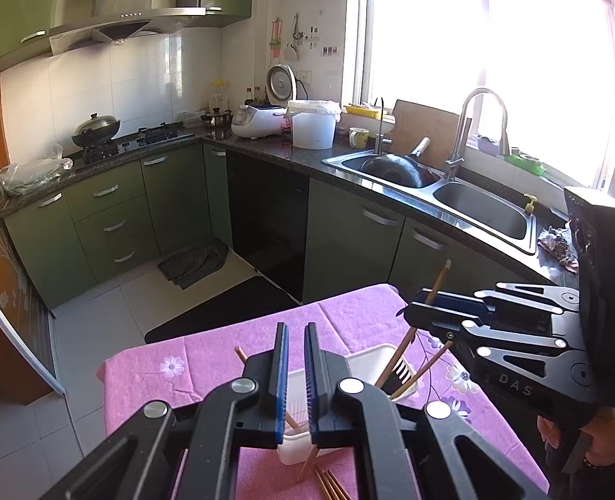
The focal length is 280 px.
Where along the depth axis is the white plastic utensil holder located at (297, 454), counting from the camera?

~24.2 centimeters

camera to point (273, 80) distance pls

~139.4 centimeters

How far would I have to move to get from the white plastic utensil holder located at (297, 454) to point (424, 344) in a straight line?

~31.6 centimeters

